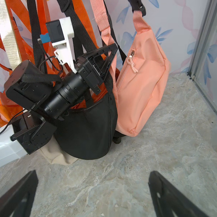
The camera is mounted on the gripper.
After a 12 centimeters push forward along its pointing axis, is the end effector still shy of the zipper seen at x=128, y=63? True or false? true
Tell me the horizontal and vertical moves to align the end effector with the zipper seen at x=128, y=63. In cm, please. right 9.2 centimeters, then up 4.1 centimeters
